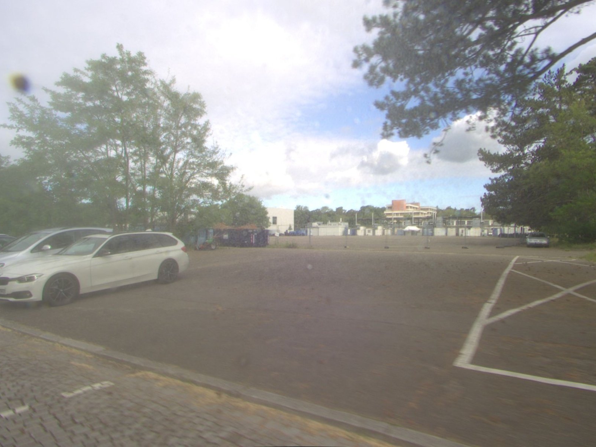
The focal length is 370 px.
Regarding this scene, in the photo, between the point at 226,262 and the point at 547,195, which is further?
the point at 547,195

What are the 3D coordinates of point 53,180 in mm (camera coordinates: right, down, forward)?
(-10127, -1724, 15118)

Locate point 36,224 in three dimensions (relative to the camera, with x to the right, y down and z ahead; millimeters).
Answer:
(-10861, 47, 15173)

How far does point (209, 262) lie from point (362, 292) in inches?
337

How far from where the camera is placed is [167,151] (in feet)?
73.0

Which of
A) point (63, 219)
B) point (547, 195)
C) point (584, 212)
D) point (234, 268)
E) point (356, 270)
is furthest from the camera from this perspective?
point (547, 195)

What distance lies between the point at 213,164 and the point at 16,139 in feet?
30.5

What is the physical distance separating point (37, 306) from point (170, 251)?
3.33m

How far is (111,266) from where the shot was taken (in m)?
8.59

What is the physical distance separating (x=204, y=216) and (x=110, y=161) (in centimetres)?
795

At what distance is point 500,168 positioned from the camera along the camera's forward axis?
137 ft

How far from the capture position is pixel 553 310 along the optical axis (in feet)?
21.1

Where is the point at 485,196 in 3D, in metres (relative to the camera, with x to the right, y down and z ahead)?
(21.32, -2.91, 41.66)

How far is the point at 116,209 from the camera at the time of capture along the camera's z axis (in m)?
19.6

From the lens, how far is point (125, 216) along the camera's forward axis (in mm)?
22648

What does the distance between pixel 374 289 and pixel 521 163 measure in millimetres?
40565

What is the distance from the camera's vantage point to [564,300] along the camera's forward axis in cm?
729

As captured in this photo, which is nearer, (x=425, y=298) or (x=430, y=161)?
(x=425, y=298)

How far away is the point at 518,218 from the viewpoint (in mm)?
44032

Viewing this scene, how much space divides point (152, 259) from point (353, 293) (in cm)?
530

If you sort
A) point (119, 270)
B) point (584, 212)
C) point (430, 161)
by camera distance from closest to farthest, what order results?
point (119, 270) → point (430, 161) → point (584, 212)

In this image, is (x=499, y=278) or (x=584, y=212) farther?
(x=584, y=212)

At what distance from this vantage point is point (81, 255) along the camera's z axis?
8.27 m
